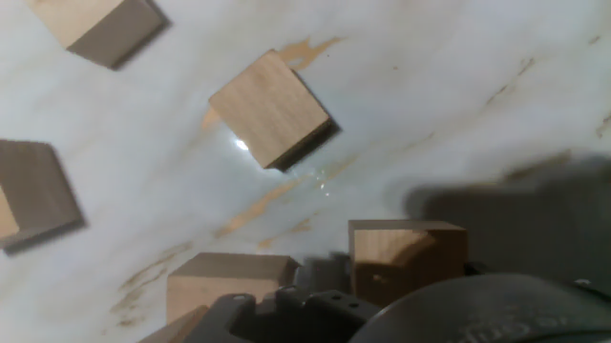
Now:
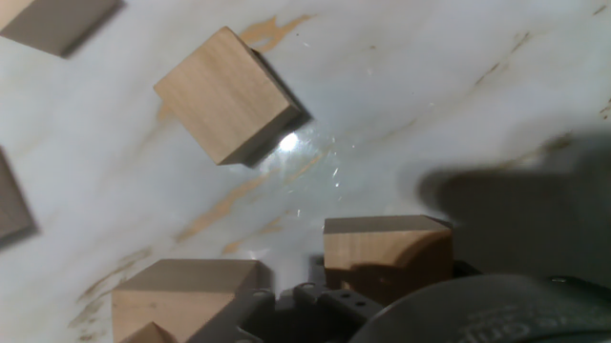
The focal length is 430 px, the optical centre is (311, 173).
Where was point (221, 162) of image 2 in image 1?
[266, 166]
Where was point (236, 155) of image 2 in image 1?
[277, 161]
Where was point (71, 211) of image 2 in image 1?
[118, 207]
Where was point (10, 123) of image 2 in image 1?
[64, 126]
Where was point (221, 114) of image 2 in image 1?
[267, 125]
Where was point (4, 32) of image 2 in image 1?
[71, 46]
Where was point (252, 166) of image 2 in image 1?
[285, 171]
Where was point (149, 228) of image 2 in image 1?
[189, 224]
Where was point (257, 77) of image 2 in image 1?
[300, 94]
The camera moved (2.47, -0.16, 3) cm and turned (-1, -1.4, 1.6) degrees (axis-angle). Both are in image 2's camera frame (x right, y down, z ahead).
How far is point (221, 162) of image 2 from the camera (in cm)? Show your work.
Same point in image 1: (266, 166)
Lens distortion: small
Corrected for the turn = (266, 166) rotated by (1, 1.4, -1.6) degrees = (276, 160)
Parallax in x = 276 - 221 = 55 px
Pixels from centre = 276 - 311 = -35 px
Depth = (focal length · move right - pixels from centre · move ahead) / parallax = (430 · 2.47 - (-35) · 3) / 55 = (1062.1 - (-105)) / 55 = 1167.1 / 55 = 21.2 cm
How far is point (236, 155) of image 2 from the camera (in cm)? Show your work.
Same point in image 1: (277, 161)
Lens distortion: small
Corrected for the turn = (277, 161) rotated by (1, 1.4, -1.6) degrees = (287, 154)
Parallax in x = 287 - 236 = 51 px
Pixels from centre = 287 - 311 = -24 px
Depth = (focal length · move right - pixels from centre · move ahead) / parallax = (430 · 2.47 - (-24) · 3) / 51 = (1062.1 - (-72)) / 51 = 1134.1 / 51 = 22.2 cm
